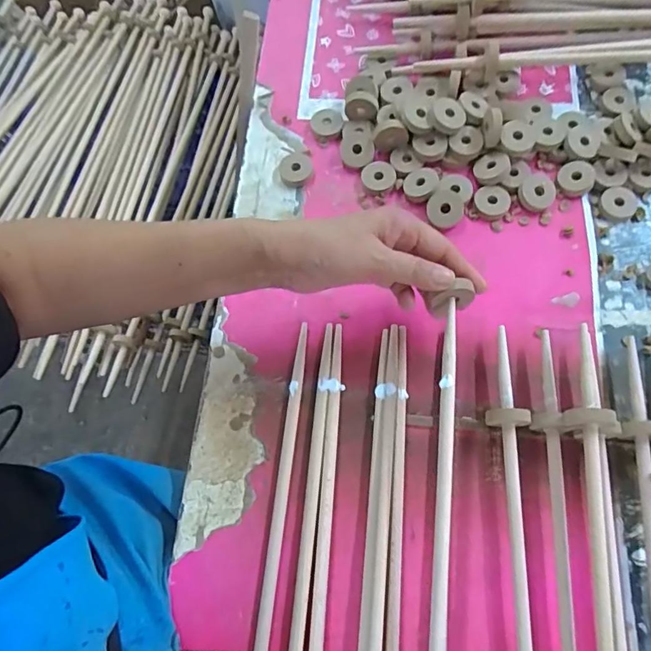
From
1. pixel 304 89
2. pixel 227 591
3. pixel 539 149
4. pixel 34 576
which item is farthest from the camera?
pixel 304 89

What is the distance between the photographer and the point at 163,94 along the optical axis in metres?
0.935

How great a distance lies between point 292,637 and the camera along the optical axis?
1.131 ft

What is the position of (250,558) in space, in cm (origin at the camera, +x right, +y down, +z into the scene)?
(-5.8, 18.6, 37.2)

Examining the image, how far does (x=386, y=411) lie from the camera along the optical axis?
0.393 meters

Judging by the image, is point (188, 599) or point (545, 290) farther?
point (545, 290)

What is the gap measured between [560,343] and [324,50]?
418mm

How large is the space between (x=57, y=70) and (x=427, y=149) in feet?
2.711

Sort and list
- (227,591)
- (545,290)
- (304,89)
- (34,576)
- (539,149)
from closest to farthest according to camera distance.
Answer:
1. (34,576)
2. (227,591)
3. (545,290)
4. (539,149)
5. (304,89)

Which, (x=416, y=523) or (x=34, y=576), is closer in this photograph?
(x=34, y=576)

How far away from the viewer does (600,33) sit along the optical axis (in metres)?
0.501

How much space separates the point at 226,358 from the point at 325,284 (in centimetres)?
12.9

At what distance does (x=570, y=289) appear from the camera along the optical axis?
0.425m

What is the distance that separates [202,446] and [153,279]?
0.488ft

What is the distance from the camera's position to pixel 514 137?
1.522 feet

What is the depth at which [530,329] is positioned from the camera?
0.415 metres

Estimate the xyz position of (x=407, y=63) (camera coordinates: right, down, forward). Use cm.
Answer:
(9.2, -28.5, 53.9)

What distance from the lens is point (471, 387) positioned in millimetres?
402

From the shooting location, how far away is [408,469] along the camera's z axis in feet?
1.258

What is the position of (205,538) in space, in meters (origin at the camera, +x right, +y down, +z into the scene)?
(-0.095, 0.172, 0.382)

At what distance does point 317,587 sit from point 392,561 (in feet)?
0.201

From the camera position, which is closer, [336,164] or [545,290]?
[545,290]

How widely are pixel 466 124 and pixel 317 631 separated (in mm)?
473
